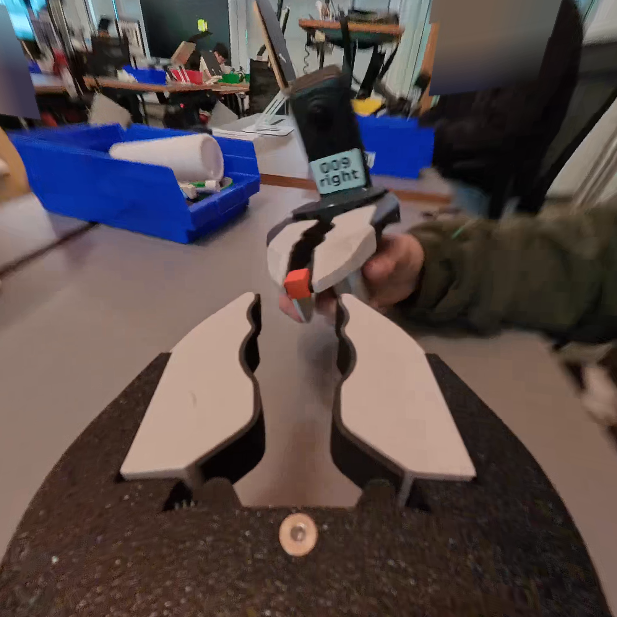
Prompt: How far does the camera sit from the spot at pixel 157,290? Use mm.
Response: 334mm

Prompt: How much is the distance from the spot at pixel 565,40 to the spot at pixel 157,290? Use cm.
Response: 112.8cm

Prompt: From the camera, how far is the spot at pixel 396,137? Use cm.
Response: 71.3cm

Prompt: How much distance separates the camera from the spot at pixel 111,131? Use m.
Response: 0.567m

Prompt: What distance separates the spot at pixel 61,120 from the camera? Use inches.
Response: 130.3in

